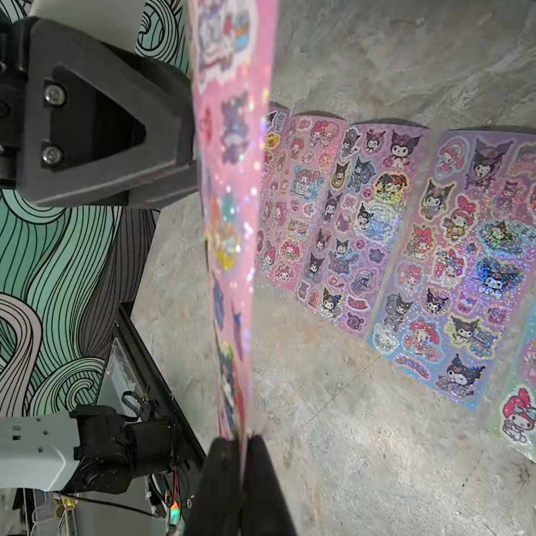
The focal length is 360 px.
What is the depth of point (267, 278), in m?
0.402
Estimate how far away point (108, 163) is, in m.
0.134
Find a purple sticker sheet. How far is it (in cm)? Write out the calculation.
Position in the image: (369, 183)
Endpoints: (320, 209), (398, 234)
Span in pixels = sqrt((398 - 320)**2 + (234 - 209)**2) = 82 px
Real span ~ 7.6 cm
Depth = focal length * real span / span in pixels = 360 * 7.6 / 82 = 33.4 cm
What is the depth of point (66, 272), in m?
0.687
